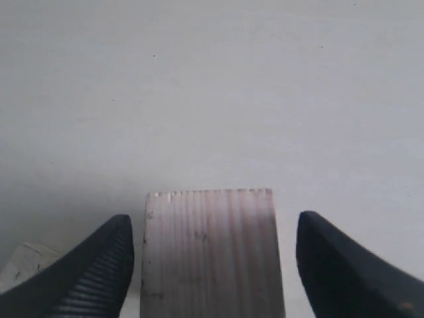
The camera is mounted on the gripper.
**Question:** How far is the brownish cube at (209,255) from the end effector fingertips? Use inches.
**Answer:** About 0.5 inches.

